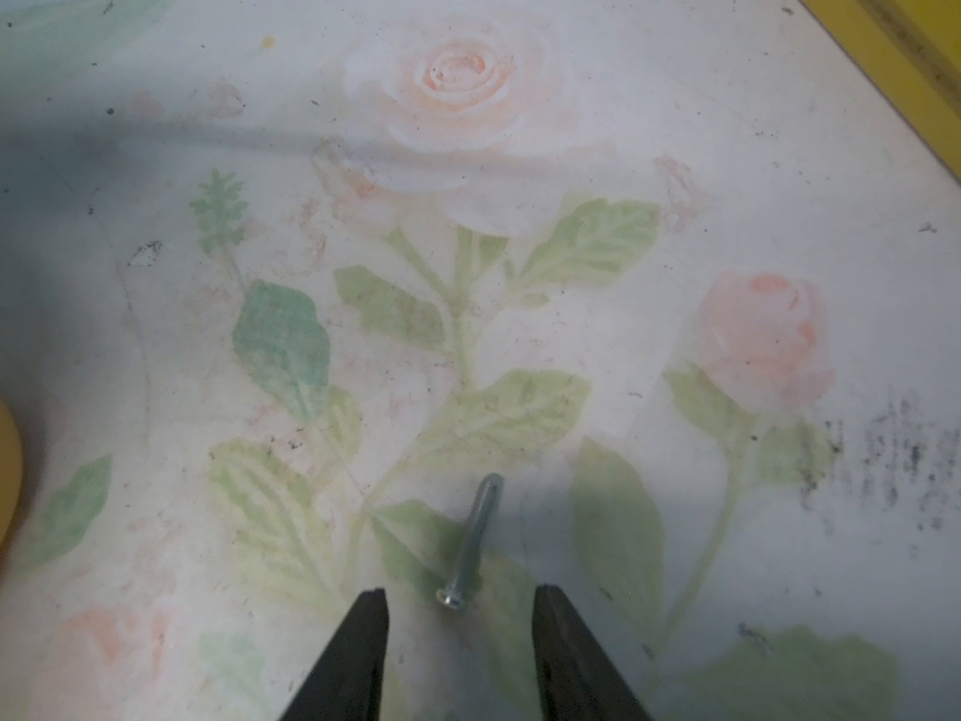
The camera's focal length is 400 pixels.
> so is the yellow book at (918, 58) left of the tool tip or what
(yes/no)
No.
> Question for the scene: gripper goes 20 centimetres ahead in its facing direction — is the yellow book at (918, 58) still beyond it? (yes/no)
No.
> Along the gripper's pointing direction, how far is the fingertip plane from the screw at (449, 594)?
0.015 metres.
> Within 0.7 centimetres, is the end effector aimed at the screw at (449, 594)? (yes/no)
No.
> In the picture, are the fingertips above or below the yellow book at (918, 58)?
Below.
